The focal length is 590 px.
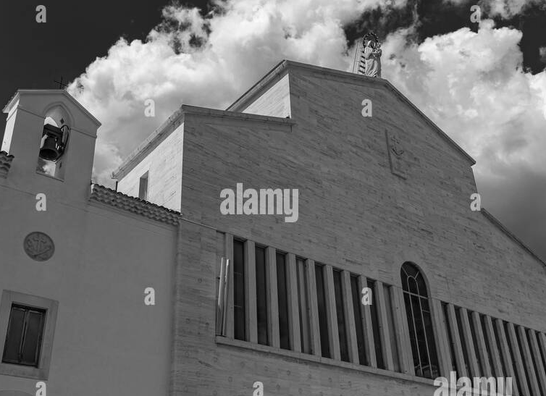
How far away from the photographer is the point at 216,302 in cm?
1345

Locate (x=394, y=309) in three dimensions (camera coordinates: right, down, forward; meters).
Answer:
(3.66, 3.37, 17.64)

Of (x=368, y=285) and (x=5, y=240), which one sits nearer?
(x=5, y=240)

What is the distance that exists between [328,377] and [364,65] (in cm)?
1389

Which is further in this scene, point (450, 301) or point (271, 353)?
point (450, 301)

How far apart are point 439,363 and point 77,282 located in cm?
1157

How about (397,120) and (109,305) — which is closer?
(109,305)

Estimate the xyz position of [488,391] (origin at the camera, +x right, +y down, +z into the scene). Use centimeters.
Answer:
(695, 624, 1876)

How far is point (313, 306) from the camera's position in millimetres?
15497

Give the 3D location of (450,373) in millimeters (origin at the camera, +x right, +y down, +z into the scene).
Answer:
(5482, 5449, 18015)

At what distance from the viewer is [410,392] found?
1628 cm

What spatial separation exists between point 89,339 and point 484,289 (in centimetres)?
1516

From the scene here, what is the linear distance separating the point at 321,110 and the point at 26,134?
10028mm

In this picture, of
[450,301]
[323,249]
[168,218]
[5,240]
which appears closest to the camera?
[5,240]

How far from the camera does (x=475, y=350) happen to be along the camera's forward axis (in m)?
19.7

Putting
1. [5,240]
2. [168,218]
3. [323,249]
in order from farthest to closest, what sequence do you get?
[323,249], [168,218], [5,240]

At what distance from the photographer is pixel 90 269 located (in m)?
12.0

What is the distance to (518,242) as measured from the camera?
24.3m

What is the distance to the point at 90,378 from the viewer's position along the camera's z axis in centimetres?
1094

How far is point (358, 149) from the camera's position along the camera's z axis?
20.0 m

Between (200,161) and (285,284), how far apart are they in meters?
3.92

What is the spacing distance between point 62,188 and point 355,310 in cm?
866

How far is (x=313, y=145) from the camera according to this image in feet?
60.8
